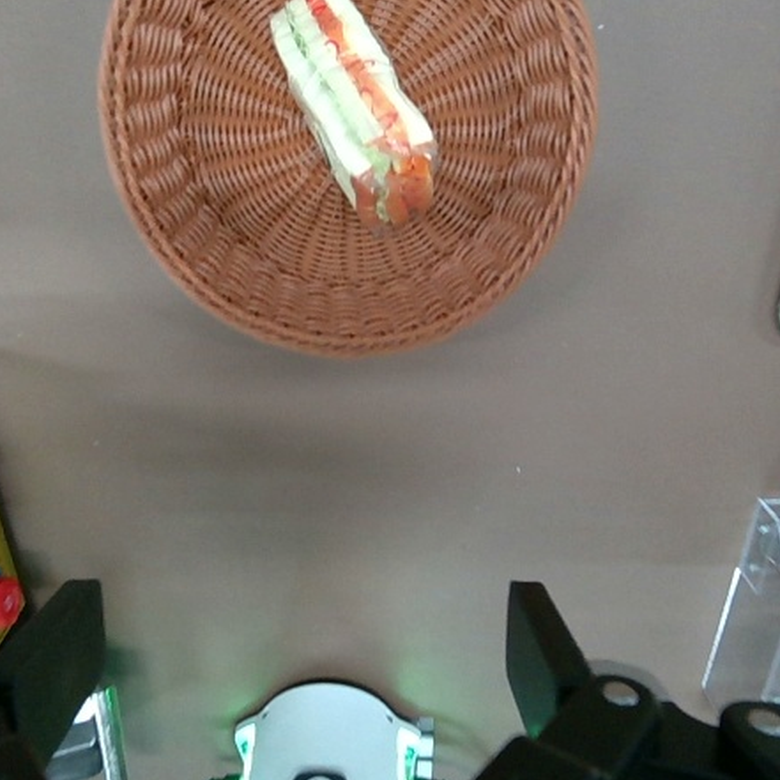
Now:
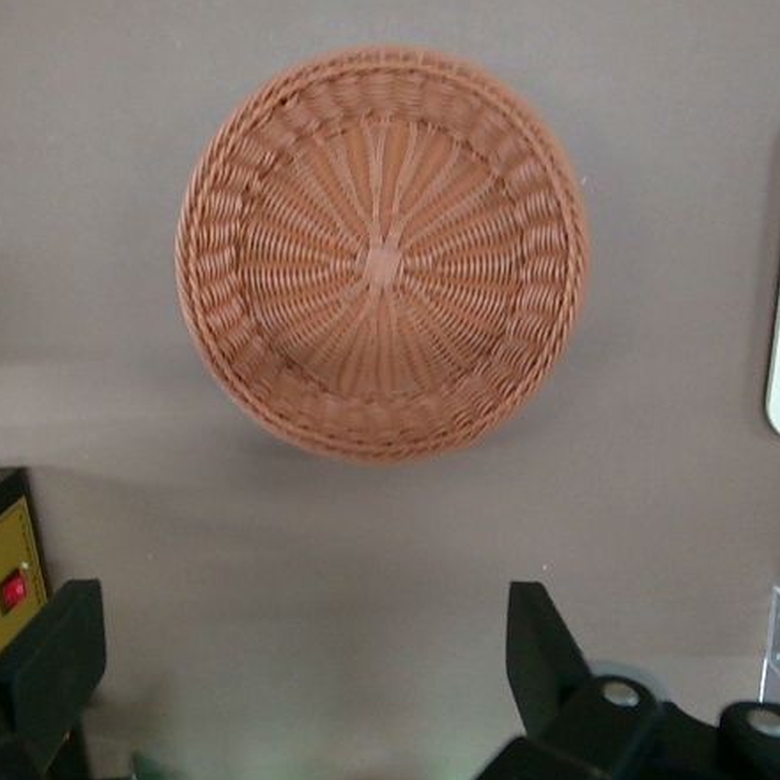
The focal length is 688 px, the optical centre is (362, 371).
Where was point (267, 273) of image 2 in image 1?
[215, 129]
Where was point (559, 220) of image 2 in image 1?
[565, 76]
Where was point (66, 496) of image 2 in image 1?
[0, 377]
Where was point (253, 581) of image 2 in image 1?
[207, 472]
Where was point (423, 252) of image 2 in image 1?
hidden
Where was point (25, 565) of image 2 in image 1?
out of view
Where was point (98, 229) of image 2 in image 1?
[12, 66]
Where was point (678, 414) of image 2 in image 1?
[680, 314]
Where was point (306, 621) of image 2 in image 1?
[264, 514]
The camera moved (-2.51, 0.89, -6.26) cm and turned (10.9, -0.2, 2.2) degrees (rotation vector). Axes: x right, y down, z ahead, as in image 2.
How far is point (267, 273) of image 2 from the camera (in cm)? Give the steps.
Match in image 1: (215, 129)
Lens distortion: small
Without the rotation = (215, 129) rotated by (-10.9, 0.2, -2.2) degrees = (218, 274)
Parallax in x = 218 - 267 = -49 px
Pixels from centre = 218 - 362 = -144 px
Depth = (focal length * move right - pixels from centre * move ahead) / parallax = (688 * (-2.51) - (-144) * (-6.26)) / (-49) = (-1726.88 - 901.44) / (-49) = -2628.32 / (-49) = 53.6 cm
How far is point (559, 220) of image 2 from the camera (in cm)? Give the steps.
Match in image 1: (565, 76)
Lens distortion: small
Without the rotation = (565, 76) rotated by (-10.9, 0.2, -2.2) degrees = (547, 214)
Parallax in x = 547 - 559 = -12 px
Pixels from centre = 547 - 362 = 185 px
Depth = (focal length * move right - pixels from centre * move ahead) / parallax = (688 * (-2.51) - 185 * (-6.26)) / (-12) = (-1726.88 - (-1158.1)) / (-12) = -568.78 / (-12) = 47.4 cm
